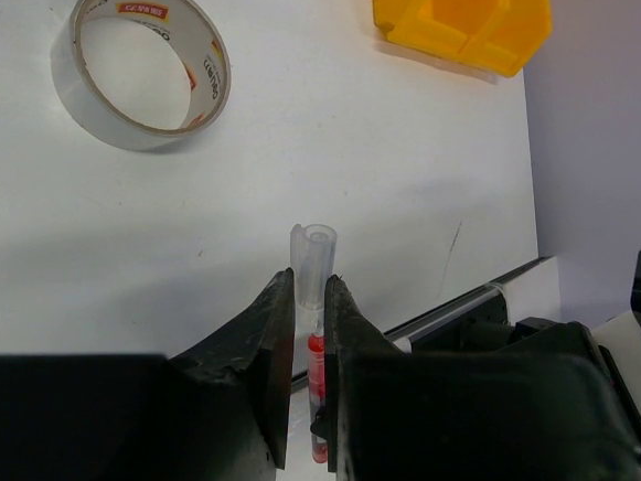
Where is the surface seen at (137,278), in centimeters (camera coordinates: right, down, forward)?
(-11.1, 2.3, 26.4)

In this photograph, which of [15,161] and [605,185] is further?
[605,185]

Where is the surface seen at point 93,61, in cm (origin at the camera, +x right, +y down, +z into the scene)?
(-13.0, -10.3, 24.7)

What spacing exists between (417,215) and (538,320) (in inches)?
6.80

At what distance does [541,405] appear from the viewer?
3.2 centimetres

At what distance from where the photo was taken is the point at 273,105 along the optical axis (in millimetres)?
331

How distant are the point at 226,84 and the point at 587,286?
630mm

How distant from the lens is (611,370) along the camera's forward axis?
17.8 centimetres

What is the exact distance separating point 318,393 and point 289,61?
0.257m

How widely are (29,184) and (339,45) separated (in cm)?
26.8

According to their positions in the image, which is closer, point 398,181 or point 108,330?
point 108,330

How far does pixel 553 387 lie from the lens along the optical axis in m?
0.033

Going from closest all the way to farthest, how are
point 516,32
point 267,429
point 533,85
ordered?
1. point 267,429
2. point 516,32
3. point 533,85

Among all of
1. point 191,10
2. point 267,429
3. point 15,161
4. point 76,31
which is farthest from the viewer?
point 191,10

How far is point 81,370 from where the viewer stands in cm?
3.4

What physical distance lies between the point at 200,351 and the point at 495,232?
54.6 cm

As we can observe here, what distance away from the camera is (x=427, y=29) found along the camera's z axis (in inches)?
15.60

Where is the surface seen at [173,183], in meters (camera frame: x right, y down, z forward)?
(-0.094, -0.036, 0.279)

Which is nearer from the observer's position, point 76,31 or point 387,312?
point 76,31

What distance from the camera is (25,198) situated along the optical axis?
0.226 m

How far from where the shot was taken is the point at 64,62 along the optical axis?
0.704 feet

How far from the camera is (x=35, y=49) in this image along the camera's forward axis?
0.755 ft

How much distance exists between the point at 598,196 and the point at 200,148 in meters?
0.584
